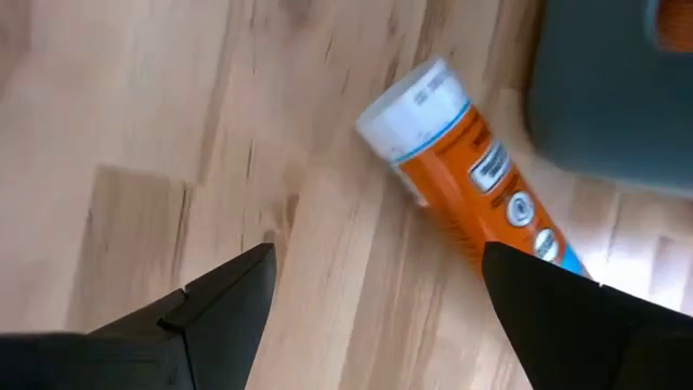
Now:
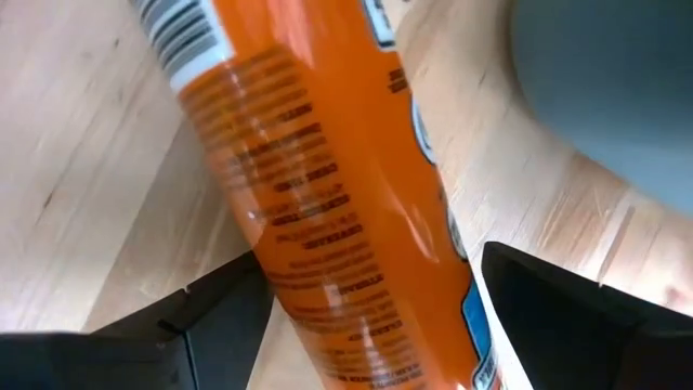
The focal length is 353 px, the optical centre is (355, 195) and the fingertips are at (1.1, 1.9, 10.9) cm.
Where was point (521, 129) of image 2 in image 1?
[546, 167]
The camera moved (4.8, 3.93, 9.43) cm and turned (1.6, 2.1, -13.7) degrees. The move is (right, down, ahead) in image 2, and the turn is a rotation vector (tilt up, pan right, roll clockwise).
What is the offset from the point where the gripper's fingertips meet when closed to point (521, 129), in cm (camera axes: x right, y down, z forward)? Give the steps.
Match in image 1: (546, 167)
Lens distortion: small
With the camera's turn undone = (546, 167) rotated by (-1.6, -2.1, 13.7) degrees = (530, 221)
Shift in y = 221 - 129 = 92 px
Pixels from centre = 221 - 195 = 26 px
Depth = (focal length · move down - pixels from centre · move ahead) / shift = (353 · 3.93 - 26 · 9.43) / 92 = (1387.29 - 245.18) / 92 = 1142.11 / 92 = 12.4 cm
Right of the camera = (x - centre x) · depth / focal length = (521 - 355) · 12.4 / 353 = 5.8 cm
Down from the camera = (y - centre y) · depth / focal length = (129 - 195) · 12.4 / 353 = -2.3 cm
From the fingertips = (right, down, depth) - fingertips = (5.8, -2.3, 12.4) - (1.1, 1.9, 10.9) = (4.7, -4.2, 1.5) cm
Between the fingers? no
